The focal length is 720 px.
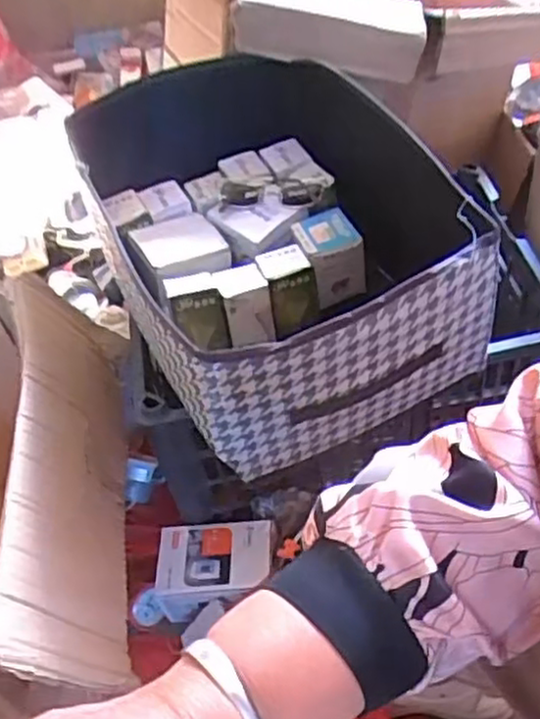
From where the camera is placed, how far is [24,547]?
59.1 cm

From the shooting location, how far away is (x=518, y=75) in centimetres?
106.0

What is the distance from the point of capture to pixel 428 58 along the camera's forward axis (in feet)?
2.95

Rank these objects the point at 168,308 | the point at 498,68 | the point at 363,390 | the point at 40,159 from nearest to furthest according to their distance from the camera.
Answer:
the point at 363,390, the point at 168,308, the point at 498,68, the point at 40,159

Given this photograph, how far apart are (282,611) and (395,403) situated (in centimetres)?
42.2

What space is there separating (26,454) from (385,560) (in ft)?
1.45

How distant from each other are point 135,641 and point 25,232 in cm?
73.6

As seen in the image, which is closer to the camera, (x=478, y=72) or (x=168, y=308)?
(x=168, y=308)

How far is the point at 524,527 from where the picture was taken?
0.30 m

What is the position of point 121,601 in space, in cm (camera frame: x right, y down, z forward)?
(-13.9, 22.9, 66.7)

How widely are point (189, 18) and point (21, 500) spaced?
73.9cm

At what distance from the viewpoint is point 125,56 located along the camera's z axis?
2035 mm

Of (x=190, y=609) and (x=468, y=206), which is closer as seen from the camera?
(x=468, y=206)

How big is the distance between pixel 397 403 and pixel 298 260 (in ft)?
0.68

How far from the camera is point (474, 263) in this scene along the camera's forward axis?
61.7cm

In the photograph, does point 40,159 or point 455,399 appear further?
point 40,159

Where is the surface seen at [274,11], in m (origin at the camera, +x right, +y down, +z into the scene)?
(0.009, -0.394, 0.902)

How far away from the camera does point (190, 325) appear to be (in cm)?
78.3

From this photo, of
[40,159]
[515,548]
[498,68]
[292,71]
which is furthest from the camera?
[40,159]

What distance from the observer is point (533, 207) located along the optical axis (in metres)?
0.93

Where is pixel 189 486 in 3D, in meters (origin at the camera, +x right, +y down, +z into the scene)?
(-0.095, 0.154, 0.861)

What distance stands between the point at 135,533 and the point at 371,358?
52.1 centimetres

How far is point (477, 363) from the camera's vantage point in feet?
2.41
